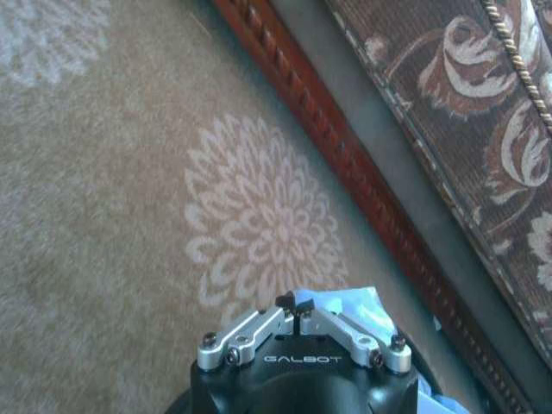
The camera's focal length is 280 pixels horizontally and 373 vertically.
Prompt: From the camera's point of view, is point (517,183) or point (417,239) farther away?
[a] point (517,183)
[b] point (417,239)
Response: [b] point (417,239)

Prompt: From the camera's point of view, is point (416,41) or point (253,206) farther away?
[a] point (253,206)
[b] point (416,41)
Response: [a] point (253,206)

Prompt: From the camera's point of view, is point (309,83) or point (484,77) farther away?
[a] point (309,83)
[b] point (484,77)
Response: [a] point (309,83)

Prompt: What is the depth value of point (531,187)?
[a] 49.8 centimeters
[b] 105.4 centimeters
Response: [a] 49.8 centimeters

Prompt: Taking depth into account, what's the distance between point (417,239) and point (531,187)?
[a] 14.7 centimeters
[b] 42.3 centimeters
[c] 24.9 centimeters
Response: [c] 24.9 centimeters

